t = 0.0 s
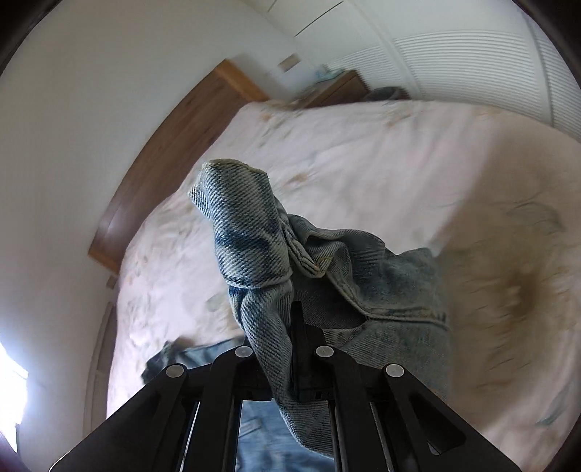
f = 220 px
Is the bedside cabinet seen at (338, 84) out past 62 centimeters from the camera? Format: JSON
{"value": true}

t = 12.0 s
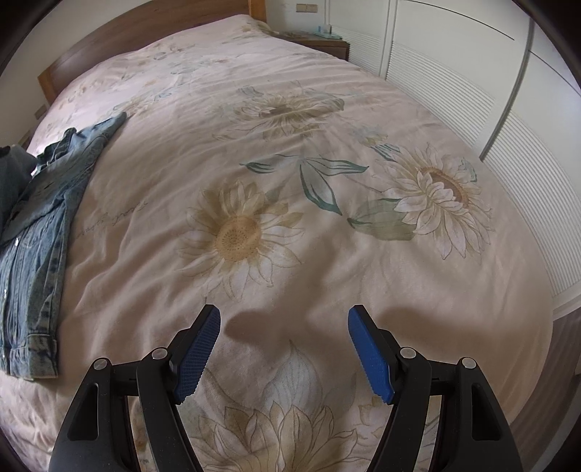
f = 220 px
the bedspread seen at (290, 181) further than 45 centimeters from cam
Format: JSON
{"value": false}

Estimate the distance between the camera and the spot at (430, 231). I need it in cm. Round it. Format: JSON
{"value_cm": 15}

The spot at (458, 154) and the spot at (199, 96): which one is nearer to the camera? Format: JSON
{"value": "spot at (458, 154)"}

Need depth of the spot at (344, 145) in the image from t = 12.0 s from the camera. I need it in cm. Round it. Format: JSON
{"value_cm": 21}

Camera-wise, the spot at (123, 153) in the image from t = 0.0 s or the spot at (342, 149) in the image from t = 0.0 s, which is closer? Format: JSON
{"value": "spot at (342, 149) in the image from t = 0.0 s"}

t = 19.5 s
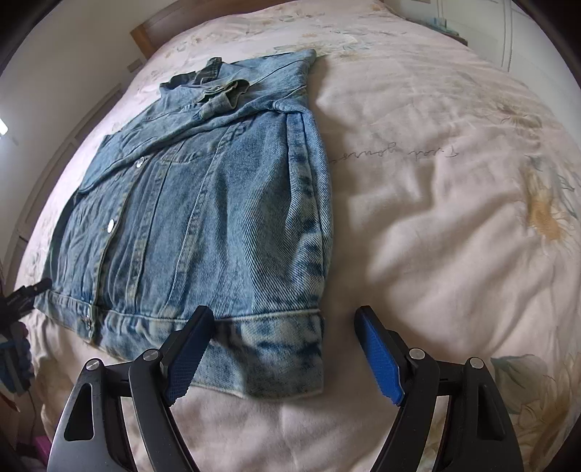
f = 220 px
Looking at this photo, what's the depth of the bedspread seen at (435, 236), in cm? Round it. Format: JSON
{"value_cm": 12}

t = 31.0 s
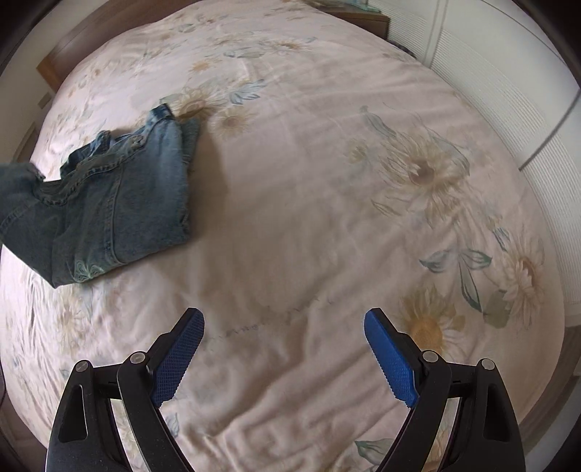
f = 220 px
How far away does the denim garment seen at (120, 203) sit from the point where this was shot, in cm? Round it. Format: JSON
{"value_cm": 22}

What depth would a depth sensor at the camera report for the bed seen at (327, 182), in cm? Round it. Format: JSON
{"value_cm": 22}

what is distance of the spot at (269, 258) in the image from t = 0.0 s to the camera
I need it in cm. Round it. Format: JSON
{"value_cm": 8}

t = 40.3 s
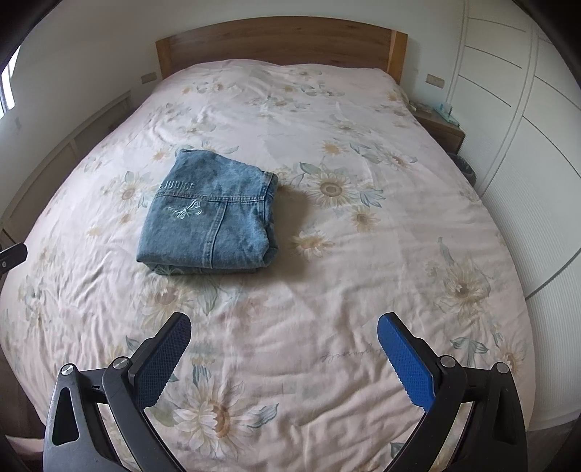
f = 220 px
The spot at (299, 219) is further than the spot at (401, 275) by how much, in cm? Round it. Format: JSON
{"value_cm": 8}

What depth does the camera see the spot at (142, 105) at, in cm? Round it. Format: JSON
{"value_cm": 93}

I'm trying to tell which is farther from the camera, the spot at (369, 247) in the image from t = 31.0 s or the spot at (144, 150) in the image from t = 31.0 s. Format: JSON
{"value": "spot at (144, 150) in the image from t = 31.0 s"}

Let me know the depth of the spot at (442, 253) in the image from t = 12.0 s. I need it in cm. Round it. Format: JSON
{"value_cm": 14}

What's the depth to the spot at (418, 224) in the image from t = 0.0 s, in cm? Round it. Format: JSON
{"value_cm": 20}

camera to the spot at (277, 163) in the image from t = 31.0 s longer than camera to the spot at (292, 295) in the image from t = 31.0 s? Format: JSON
{"value": true}

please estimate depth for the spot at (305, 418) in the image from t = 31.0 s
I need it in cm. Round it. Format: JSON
{"value_cm": 16}

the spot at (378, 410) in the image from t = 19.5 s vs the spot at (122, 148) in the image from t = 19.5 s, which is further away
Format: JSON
{"value": "spot at (122, 148) in the image from t = 19.5 s"}

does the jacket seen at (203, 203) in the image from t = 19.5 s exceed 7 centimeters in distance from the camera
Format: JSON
{"value": true}

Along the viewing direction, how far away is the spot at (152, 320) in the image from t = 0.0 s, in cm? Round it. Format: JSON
{"value_cm": 63}

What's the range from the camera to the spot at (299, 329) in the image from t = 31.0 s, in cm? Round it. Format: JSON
{"value_cm": 18}

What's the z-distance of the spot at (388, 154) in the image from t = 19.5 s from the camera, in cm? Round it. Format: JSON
{"value_cm": 15}

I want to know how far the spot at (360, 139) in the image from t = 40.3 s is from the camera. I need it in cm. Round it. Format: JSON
{"value_cm": 64}

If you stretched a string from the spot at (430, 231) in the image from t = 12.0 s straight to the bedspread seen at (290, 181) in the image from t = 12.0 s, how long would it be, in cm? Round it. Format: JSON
{"value_cm": 12}

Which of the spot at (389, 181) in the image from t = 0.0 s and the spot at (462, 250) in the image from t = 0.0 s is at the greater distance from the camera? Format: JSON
{"value": "spot at (389, 181) in the image from t = 0.0 s"}

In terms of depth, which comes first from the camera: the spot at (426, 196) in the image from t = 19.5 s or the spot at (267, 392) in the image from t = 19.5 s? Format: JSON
{"value": "spot at (267, 392) in the image from t = 19.5 s"}

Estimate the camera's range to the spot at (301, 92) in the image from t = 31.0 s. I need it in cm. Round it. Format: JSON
{"value_cm": 28}

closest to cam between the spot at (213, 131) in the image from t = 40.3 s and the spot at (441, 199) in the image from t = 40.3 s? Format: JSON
{"value": "spot at (441, 199) in the image from t = 40.3 s"}

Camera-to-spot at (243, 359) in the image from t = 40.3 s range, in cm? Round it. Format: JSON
{"value_cm": 30}

